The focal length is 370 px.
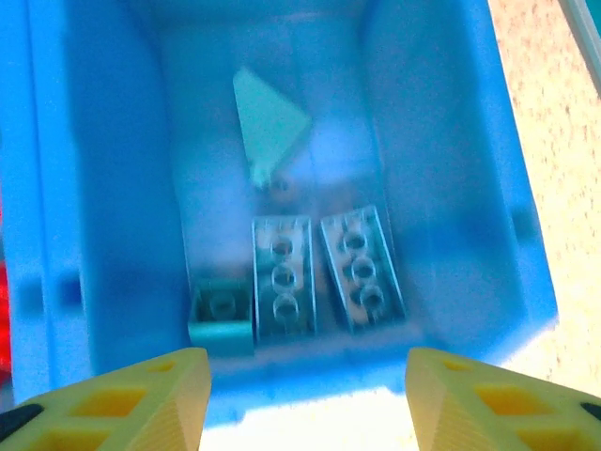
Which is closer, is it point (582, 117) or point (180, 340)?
point (180, 340)

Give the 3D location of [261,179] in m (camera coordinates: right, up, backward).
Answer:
(-0.021, 0.026, -0.194)

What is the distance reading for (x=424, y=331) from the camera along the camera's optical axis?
0.18m

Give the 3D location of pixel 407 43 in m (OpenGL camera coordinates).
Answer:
(0.048, 0.085, -0.168)

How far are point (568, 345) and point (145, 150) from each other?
0.27m

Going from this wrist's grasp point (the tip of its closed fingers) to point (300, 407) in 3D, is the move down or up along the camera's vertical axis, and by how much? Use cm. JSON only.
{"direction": "down", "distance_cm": 7.0}

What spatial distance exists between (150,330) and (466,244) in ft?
0.42

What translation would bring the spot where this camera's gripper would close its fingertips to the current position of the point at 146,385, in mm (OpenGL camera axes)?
(-31, 5, 23)

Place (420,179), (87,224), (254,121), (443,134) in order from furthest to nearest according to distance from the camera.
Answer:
(254,121)
(420,179)
(443,134)
(87,224)

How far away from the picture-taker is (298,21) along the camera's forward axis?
0.24 m

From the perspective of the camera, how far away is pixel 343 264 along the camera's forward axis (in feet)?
0.66

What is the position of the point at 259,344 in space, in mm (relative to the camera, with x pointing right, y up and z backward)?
(-22, -59, -188)

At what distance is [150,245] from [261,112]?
0.297ft

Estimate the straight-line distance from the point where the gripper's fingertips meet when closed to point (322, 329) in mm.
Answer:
103

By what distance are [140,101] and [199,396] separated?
0.482 ft

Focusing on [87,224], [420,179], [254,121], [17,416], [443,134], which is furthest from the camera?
[254,121]

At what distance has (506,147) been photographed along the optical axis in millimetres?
121

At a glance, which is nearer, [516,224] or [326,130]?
[516,224]

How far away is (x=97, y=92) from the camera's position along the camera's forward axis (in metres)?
0.13

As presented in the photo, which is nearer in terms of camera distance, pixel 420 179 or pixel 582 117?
pixel 420 179

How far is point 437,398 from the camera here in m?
0.07

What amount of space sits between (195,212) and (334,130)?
99 millimetres

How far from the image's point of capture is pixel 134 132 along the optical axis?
0.540 ft

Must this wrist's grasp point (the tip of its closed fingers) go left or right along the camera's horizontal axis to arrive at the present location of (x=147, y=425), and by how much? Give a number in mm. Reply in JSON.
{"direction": "left", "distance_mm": 26}

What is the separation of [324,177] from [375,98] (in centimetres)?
5.5

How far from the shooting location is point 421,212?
178 millimetres

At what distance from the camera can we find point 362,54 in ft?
0.75
